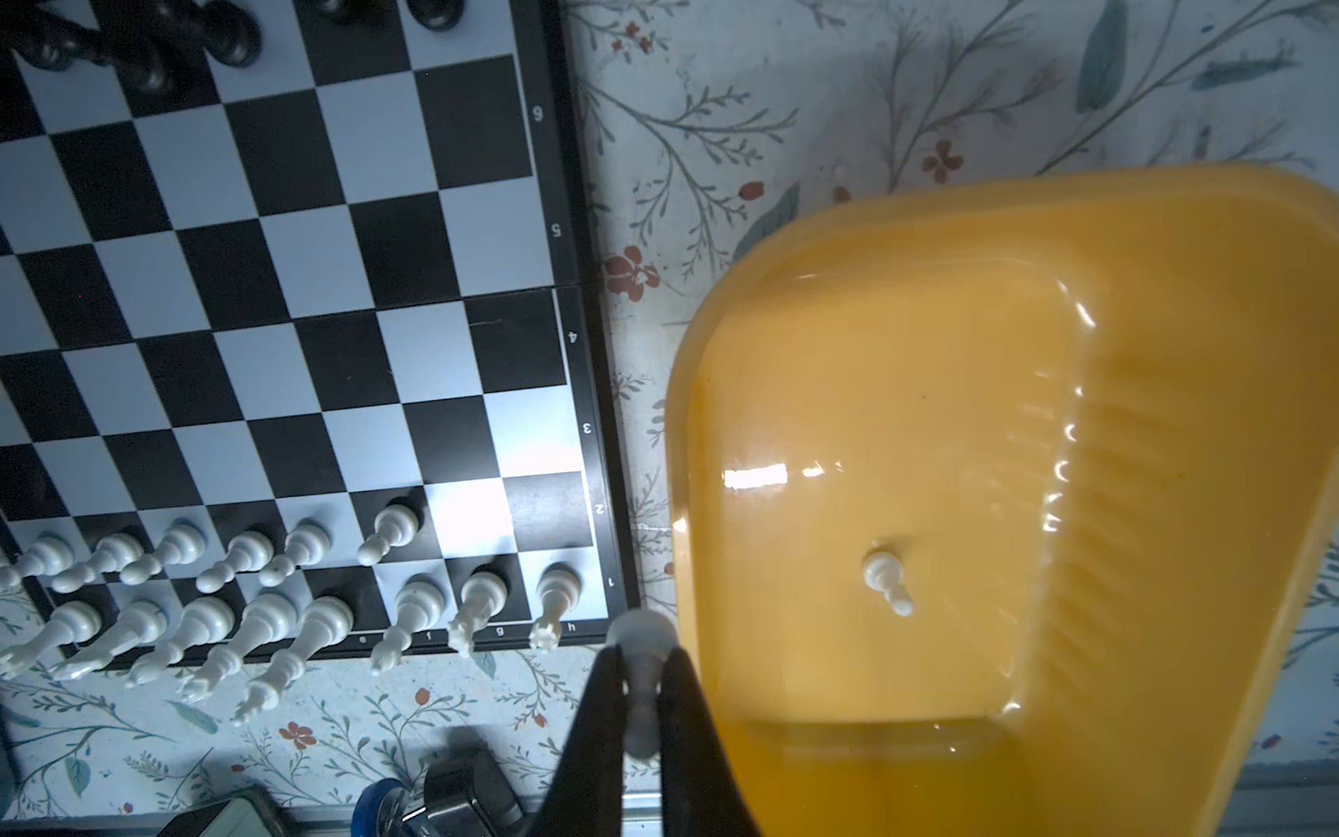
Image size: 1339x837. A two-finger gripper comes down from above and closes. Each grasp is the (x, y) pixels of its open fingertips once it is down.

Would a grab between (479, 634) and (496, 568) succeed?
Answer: Yes

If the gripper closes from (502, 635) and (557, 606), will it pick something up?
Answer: No

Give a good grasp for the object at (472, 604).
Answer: [[444, 576], [523, 619]]

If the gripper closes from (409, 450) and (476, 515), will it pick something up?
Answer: No

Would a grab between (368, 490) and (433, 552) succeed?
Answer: Yes

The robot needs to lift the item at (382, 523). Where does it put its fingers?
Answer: [[333, 482], [454, 566]]

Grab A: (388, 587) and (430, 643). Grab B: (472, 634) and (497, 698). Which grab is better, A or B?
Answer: A

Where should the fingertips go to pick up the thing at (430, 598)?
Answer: [[403, 578], [430, 647]]

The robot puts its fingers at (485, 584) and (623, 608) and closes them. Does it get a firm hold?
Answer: No

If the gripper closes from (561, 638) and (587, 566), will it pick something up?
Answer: Yes

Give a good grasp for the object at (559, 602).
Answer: [[514, 589], [599, 589]]

